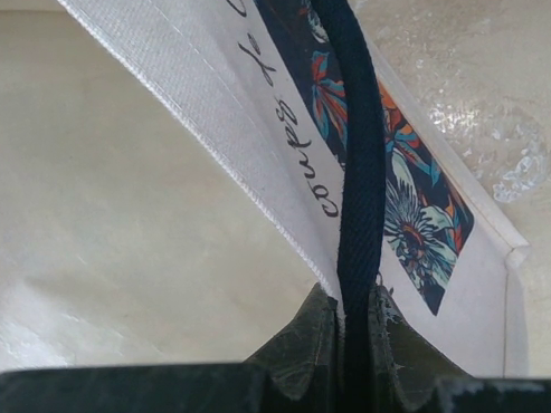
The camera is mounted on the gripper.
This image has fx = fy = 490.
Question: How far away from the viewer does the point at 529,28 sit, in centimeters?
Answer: 34.3

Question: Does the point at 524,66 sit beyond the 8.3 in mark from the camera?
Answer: Yes

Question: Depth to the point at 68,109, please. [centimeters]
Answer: 40.9

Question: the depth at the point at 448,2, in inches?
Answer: 14.0

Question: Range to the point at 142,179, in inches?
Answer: 16.2

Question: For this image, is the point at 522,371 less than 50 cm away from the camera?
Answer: Yes

